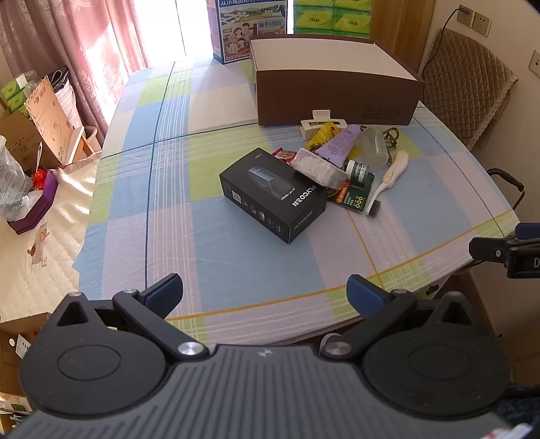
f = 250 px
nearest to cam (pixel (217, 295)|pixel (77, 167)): pixel (217, 295)
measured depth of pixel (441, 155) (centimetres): 43.2
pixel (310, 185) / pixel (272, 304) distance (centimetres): 15.9
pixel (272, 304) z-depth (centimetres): 28.3
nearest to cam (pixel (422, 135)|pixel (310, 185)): pixel (310, 185)
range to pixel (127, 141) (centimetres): 47.1
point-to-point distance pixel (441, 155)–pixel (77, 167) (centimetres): 125.5
